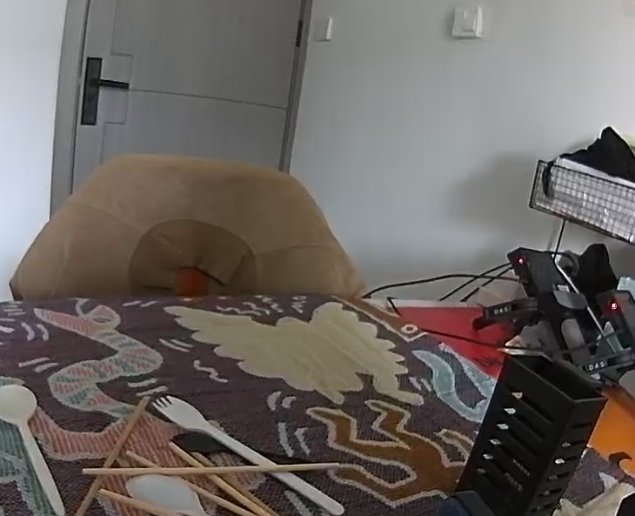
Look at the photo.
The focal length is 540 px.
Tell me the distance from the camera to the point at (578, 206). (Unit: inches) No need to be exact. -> Approximately 34 inches
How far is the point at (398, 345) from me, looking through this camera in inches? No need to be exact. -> Approximately 26 inches
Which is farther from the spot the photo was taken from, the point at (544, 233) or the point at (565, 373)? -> The point at (544, 233)
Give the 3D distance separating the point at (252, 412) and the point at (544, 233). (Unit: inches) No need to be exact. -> Approximately 34 inches
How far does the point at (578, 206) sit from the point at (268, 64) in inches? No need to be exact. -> Approximately 53 inches
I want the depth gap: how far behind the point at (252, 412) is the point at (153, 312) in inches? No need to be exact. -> Approximately 6 inches
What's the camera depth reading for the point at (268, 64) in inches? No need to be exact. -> Approximately 74 inches
